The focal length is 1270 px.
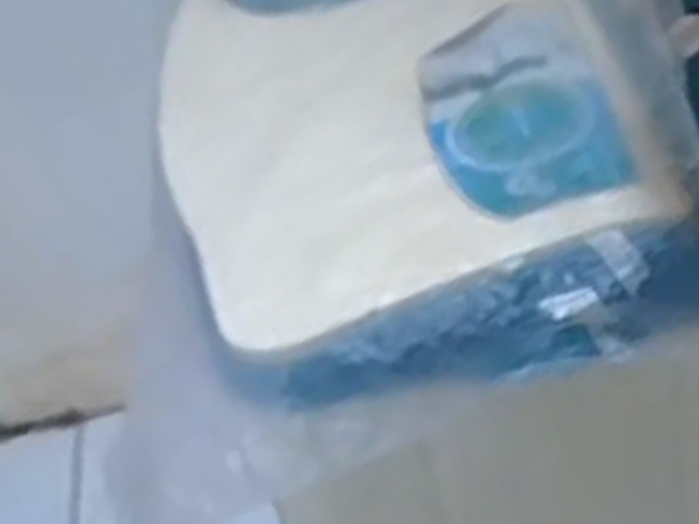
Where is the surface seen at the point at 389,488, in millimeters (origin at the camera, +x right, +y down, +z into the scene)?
(33, 174, 990)

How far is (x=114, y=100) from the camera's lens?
1860 millimetres

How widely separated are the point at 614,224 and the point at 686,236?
0.050 metres

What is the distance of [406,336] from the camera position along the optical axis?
2.848 ft

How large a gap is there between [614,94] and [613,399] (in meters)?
0.238

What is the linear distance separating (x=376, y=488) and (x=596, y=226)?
0.279 metres

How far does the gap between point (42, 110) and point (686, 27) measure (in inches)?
43.21

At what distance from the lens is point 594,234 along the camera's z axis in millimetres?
854

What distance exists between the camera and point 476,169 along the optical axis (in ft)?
3.099

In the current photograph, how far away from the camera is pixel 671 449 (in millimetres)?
1030

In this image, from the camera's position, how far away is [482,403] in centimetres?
88.9

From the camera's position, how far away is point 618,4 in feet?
3.435

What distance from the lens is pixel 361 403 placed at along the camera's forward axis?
2.860 feet

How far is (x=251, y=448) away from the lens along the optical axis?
87.8 centimetres

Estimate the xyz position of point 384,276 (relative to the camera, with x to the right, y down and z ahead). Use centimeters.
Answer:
(2.7, 1.0, 89.2)

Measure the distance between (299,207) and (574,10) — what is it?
0.983ft

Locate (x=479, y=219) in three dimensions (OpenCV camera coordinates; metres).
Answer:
(0.094, -0.030, 0.904)

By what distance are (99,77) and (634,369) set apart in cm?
113.7
